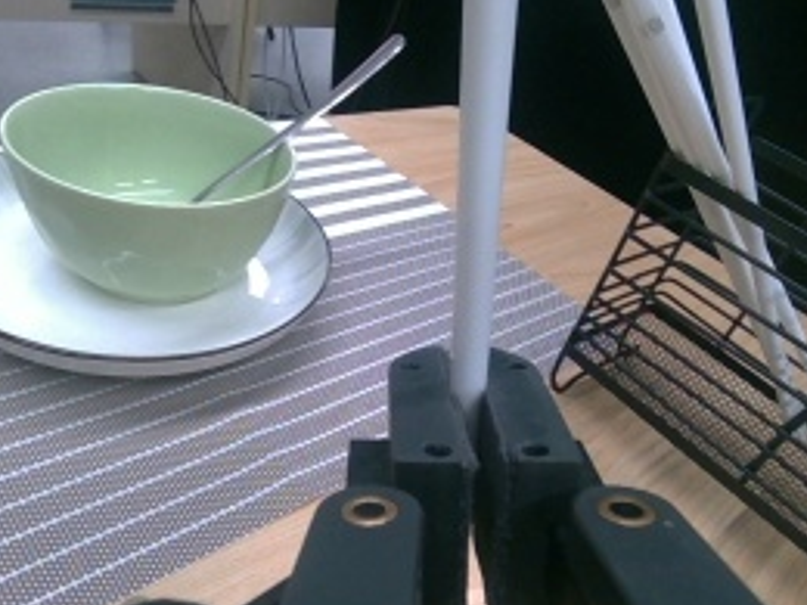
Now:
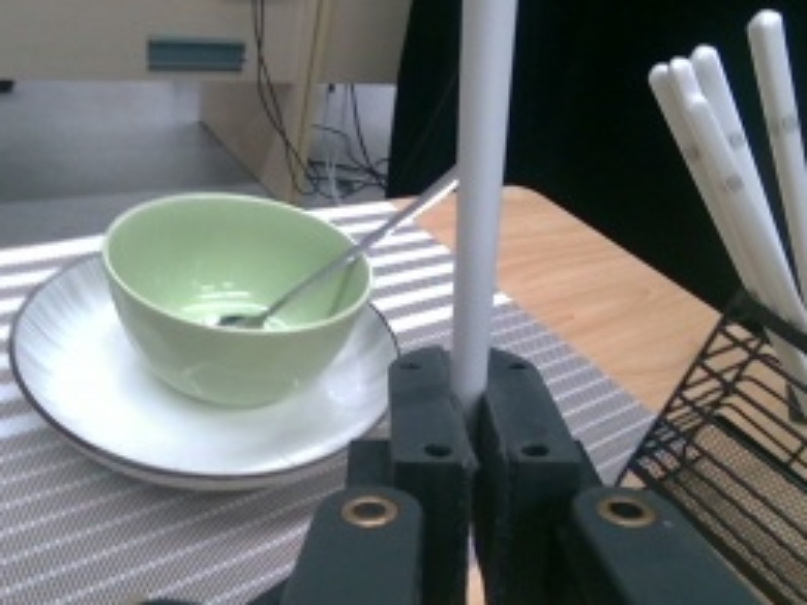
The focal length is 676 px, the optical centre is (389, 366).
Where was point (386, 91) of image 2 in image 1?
[325, 34]
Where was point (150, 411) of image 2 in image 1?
[65, 308]
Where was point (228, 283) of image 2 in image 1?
[147, 181]
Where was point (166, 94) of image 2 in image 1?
[95, 41]
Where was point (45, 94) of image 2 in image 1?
out of view
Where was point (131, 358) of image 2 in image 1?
[44, 256]
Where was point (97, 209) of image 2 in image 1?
hidden
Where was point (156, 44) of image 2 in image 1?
out of view
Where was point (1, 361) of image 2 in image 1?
out of view
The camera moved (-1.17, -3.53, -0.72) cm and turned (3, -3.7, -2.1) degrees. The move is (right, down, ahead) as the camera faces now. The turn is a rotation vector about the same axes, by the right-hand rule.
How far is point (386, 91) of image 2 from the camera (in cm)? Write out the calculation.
Same point in image 1: (325, 34)
Lens distortion: small
Without the rotation = (325, 34) rotated by (-3, 3.7, 2.1) degrees = (381, 77)
Disparity in y = 77 - 91 = -14 px
Pixels from centre = 77 - 366 = -289 px
Depth = (focal length * move down - pixels from centre * move ahead) / disparity = (676 * (-3.53) - (-289) * (-0.72)) / (-14) = (-2386.28 - 208.08) / (-14) = -2594.36 / (-14) = 185.3 cm
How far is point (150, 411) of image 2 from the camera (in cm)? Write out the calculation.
Same point in image 1: (65, 308)
Lens distortion: small
Without the rotation = (65, 308) rotated by (-3, 3.7, 2.1) degrees = (120, 334)
Disparity in y = 334 - 411 = -77 px
Pixels from centre = 334 - 366 = -32 px
Depth = (focal length * move down - pixels from centre * move ahead) / disparity = (676 * (-3.53) - (-32) * (-0.72)) / (-77) = (-2386.28 - 23.04) / (-77) = -2409.32 / (-77) = 31.3 cm
